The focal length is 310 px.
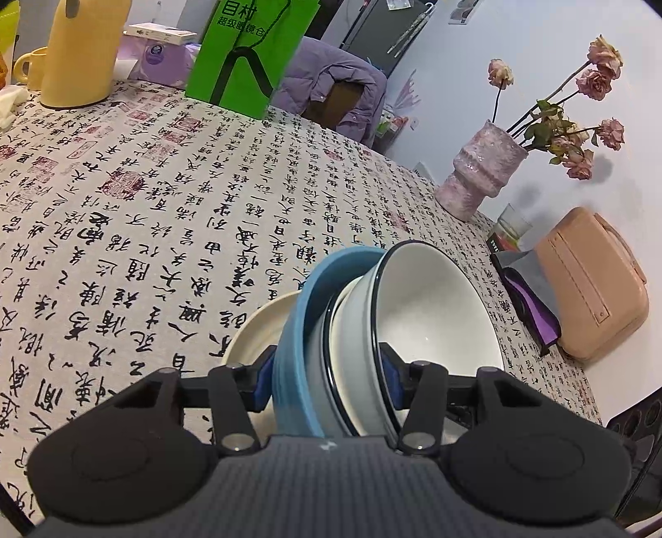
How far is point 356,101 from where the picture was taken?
113.5cm

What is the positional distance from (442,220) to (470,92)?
1.264 m

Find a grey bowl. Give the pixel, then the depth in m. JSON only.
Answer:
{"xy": [364, 397], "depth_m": 0.104}

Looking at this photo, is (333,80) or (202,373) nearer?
(202,373)

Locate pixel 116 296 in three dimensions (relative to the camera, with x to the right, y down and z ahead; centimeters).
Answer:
(-16.9, 1.6, 20.3)

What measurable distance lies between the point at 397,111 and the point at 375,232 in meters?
2.165

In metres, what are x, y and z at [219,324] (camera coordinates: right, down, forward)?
(-0.089, 0.039, 0.237)

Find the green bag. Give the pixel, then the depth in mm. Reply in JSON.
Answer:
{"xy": [244, 50], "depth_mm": 457}

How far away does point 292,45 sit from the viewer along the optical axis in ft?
1.518

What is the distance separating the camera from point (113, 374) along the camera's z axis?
0.166 meters

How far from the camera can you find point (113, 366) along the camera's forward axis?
0.170 metres

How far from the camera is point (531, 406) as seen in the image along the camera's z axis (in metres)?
0.070

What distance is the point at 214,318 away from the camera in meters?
0.240

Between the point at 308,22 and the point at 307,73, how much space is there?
2.344 feet

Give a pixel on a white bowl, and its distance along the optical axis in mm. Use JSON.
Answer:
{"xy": [430, 311], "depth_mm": 182}

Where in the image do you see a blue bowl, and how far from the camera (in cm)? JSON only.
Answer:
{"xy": [296, 331], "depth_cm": 11.8}

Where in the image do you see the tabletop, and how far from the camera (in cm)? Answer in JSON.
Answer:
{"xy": [124, 199], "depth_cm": 26.8}

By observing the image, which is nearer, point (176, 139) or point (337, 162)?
point (176, 139)

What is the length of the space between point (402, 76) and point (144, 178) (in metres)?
2.770

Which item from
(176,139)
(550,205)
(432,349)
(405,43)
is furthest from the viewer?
(405,43)

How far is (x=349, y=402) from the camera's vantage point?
0.108 meters

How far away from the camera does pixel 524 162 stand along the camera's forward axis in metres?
0.919
